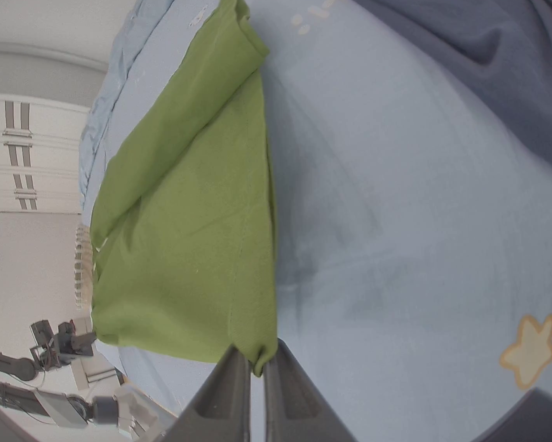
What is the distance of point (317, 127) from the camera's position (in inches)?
4.42

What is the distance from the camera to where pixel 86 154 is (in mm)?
706

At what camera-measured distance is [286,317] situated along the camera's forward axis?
0.12m

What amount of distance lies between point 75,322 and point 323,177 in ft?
12.15

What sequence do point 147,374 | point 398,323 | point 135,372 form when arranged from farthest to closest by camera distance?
point 135,372, point 147,374, point 398,323

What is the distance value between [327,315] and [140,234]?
0.21m

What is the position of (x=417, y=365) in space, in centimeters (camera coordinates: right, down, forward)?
(7.2, 6.8, 7.3)

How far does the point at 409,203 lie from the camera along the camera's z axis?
0.277 feet

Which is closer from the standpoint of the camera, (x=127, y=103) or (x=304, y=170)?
(x=304, y=170)

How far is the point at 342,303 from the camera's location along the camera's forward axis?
3.86 inches

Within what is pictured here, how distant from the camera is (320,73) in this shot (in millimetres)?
112

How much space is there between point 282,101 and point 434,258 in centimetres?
12.5

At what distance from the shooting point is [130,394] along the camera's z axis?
302mm

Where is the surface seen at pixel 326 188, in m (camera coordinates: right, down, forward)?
(0.027, -0.017, 0.108)

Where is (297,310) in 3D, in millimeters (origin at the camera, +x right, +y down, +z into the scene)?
(14, 52, 112)

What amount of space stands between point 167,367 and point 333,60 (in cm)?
36.0

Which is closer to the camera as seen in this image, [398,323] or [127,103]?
[398,323]

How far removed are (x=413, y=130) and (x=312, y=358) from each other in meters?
0.13

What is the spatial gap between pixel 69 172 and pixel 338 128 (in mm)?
2149

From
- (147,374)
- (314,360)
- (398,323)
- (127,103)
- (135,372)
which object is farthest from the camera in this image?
(127,103)

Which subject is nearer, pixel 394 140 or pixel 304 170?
pixel 394 140

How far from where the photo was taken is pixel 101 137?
633 millimetres

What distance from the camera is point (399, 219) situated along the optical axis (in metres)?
0.09
